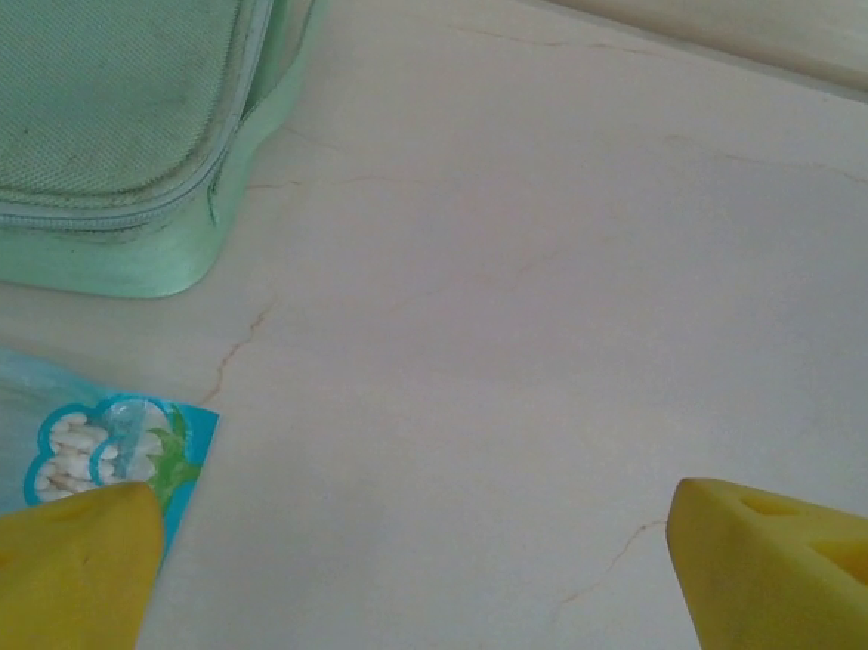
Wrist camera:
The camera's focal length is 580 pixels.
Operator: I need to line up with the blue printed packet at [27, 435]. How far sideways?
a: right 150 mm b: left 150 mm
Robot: b
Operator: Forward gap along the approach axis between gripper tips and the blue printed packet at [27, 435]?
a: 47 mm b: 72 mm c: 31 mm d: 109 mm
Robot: d
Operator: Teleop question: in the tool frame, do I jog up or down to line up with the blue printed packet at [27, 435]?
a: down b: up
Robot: a
